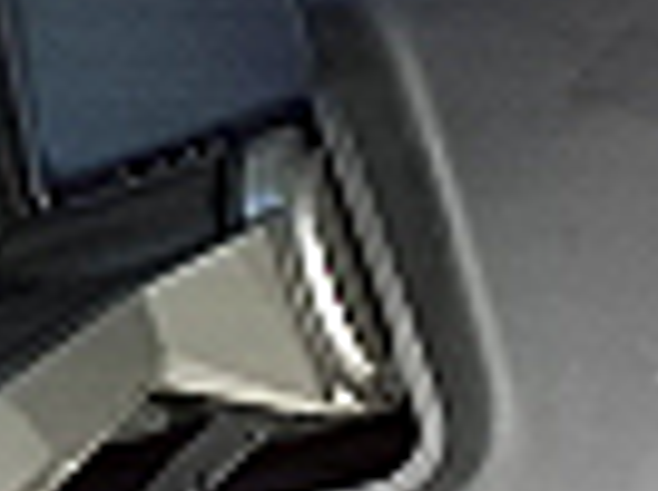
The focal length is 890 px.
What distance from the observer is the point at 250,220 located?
0.350 m

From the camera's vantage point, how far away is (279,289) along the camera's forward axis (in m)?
0.346

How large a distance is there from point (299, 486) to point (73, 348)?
0.217 m

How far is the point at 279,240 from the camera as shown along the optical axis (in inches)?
13.71

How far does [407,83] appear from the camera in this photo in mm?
413

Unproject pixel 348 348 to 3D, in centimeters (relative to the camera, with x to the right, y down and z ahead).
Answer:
(0.7, 4.2, 36.8)

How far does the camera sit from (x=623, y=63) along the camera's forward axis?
39.9 cm

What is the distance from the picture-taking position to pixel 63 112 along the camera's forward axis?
48.8 centimetres

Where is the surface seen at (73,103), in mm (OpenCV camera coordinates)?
(-144, -81, 485)

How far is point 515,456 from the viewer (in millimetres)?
421

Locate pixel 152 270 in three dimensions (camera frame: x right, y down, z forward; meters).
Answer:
(-0.063, 0.009, 0.311)

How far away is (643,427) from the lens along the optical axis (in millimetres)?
411

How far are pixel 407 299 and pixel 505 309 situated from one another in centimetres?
4.6

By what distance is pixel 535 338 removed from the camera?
1.358 feet

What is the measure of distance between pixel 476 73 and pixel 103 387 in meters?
0.238

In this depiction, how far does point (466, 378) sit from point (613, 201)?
101 mm

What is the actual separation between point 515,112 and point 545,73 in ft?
0.067
